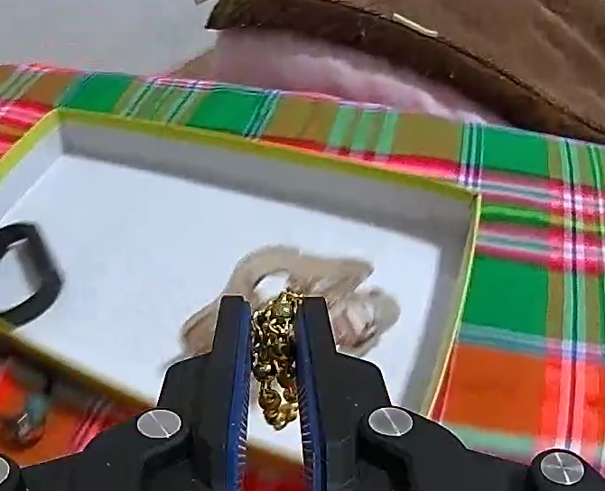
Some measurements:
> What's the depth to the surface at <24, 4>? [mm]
843 mm
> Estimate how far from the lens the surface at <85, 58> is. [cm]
100.5 cm
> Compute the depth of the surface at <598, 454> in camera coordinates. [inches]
8.0 in
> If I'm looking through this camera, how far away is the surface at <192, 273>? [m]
0.286 m
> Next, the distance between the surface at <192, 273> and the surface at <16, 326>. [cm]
10.0 cm
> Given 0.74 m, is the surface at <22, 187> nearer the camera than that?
yes
